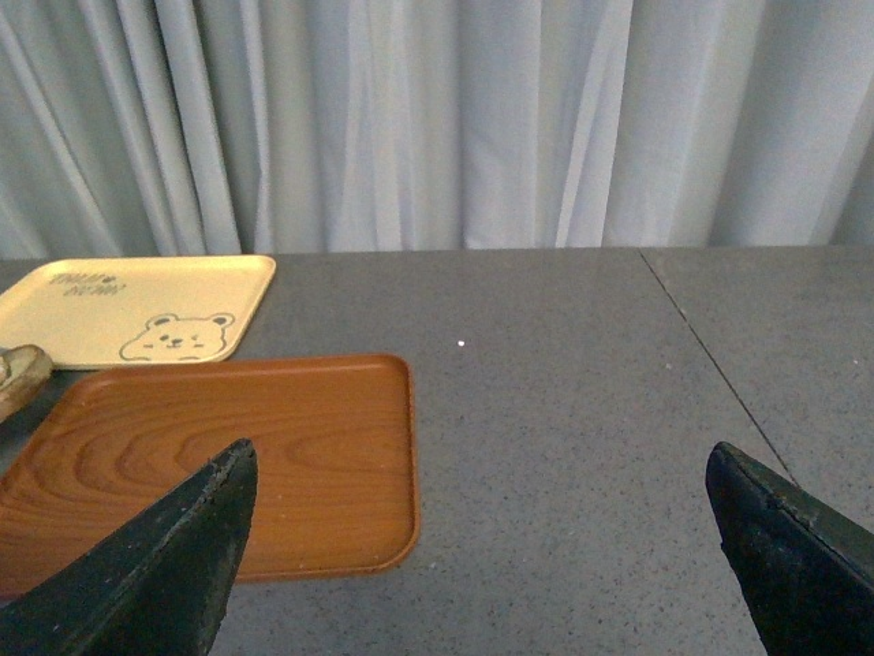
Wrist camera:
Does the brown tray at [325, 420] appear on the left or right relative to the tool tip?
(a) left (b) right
(a) left
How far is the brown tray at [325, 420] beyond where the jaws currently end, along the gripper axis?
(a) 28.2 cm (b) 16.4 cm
(a) 28.2 cm
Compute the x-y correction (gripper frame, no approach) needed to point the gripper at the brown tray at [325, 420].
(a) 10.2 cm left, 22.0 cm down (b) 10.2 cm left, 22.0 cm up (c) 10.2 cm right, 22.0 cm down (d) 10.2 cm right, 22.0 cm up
(a) 10.2 cm left, 22.0 cm down
